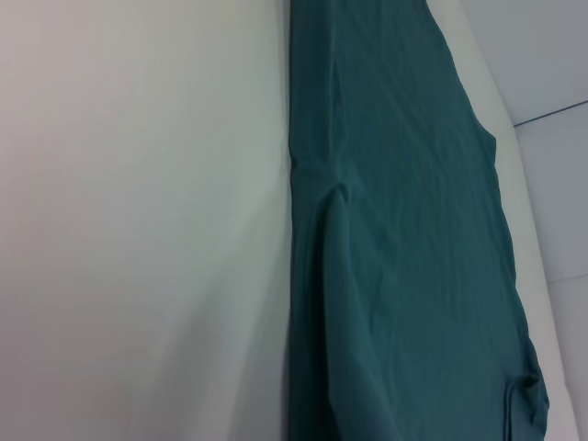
Could you estimate how far the spot at (544, 278) is from the camera, in inches? Round it. Leave out the unit. -> 39
Could you estimate how far the spot at (532, 37) is from the camera, in inches? Round it. Leave out the unit. -> 40
Could you estimate how far the spot at (520, 98) is from the camera, in inches? Round it. Leave out the unit. -> 45
Could you estimate how far the spot at (254, 119) is from the camera, in inches? Round it. Leave out the unit. -> 10
Could you estimate how far the spot at (305, 228) is from the camera, in inches? Round it. Leave out the unit. -> 10
Could you estimate how far the spot at (497, 92) is from the camera, in inches? Round it. Leave out the unit. -> 44
